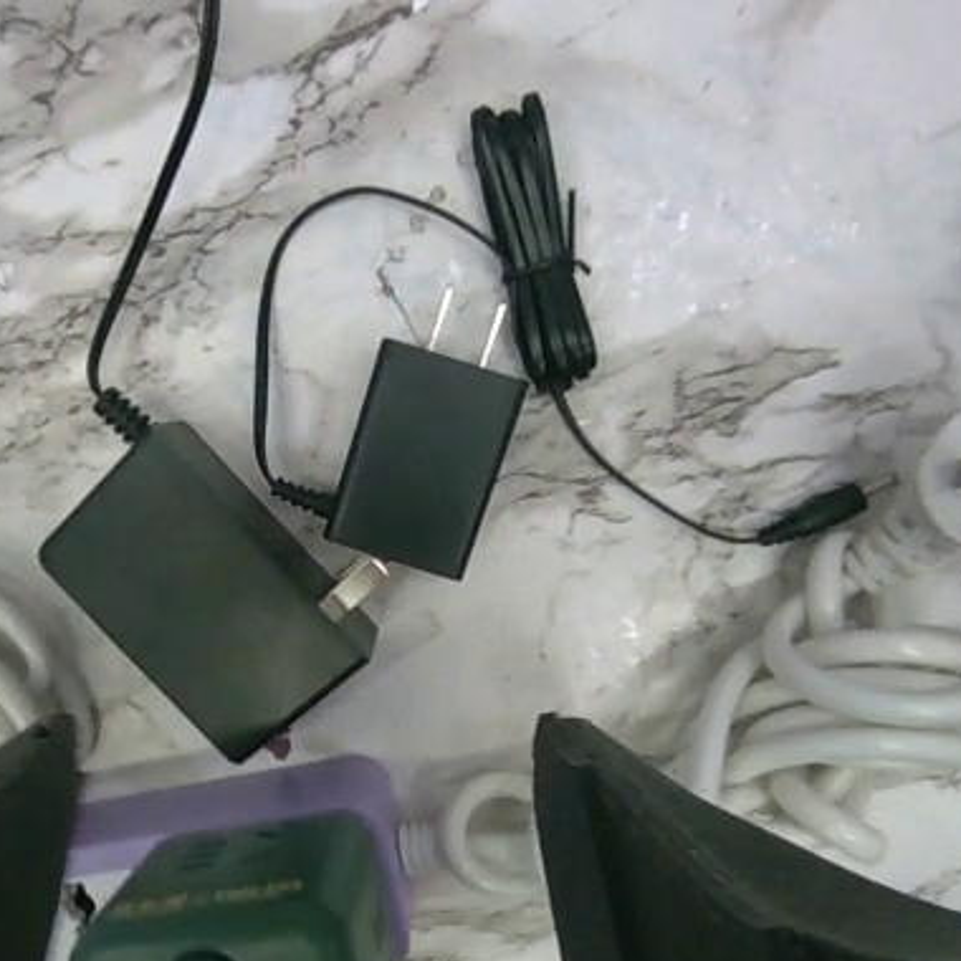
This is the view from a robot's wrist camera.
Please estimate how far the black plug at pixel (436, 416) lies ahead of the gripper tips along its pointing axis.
98 millimeters
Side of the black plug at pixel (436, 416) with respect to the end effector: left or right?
right
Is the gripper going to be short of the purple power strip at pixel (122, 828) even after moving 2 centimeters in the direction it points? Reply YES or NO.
YES
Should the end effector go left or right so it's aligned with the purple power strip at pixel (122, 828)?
left
